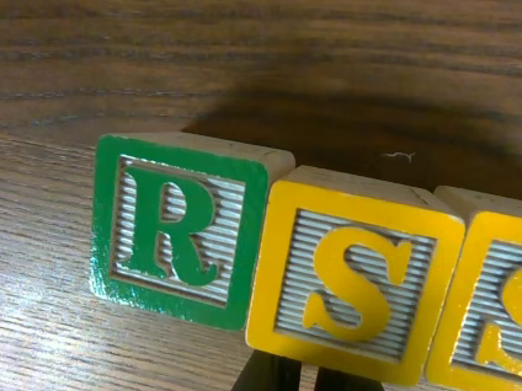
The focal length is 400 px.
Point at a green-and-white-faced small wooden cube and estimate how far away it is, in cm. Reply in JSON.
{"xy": [184, 182], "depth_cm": 6.8}
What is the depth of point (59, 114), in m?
0.101
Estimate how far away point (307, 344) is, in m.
0.069
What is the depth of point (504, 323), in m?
0.064
